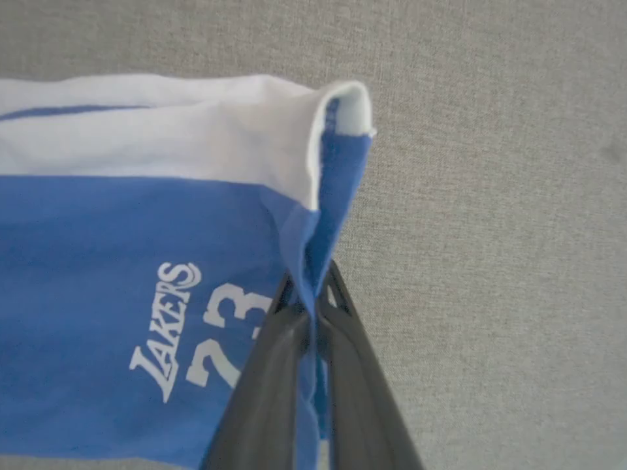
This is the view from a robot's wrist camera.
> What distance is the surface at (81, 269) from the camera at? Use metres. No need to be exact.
Looks like 0.12 metres.
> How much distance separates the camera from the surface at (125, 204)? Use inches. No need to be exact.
Estimated at 5 inches.
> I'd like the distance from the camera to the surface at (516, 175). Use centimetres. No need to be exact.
Its depth is about 16 centimetres.
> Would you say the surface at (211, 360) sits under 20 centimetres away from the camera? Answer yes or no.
Yes.
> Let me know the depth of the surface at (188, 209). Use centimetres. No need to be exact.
Maybe 12 centimetres.
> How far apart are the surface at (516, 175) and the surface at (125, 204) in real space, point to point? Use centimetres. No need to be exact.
That's roughly 18 centimetres.
